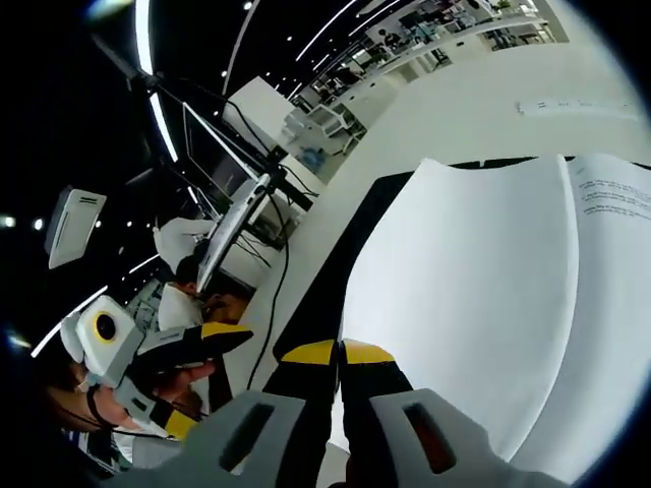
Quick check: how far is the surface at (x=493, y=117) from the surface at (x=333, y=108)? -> About 3.007 m
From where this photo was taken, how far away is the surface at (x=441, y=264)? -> About 0.164 m
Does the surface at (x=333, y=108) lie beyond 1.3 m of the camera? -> Yes
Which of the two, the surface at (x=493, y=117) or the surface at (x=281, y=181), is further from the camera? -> The surface at (x=281, y=181)
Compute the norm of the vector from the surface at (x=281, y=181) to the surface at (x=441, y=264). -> About 0.486 m
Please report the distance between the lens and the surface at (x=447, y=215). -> About 0.189 m
